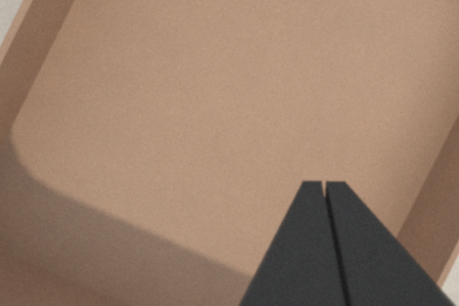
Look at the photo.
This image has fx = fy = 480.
The TCP reaches point (404, 239) after a tool-frame translation of 6.3cm to the right, 11.5cm down and 14.6cm forward.
The left/right gap between the gripper fingers and point (366, 104) measures 4.1cm to the right.
The range from the camera to the bin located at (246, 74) is 26.5cm.
Seen from the wrist camera, the bin is offset from the fingertips by 2.6cm to the left.
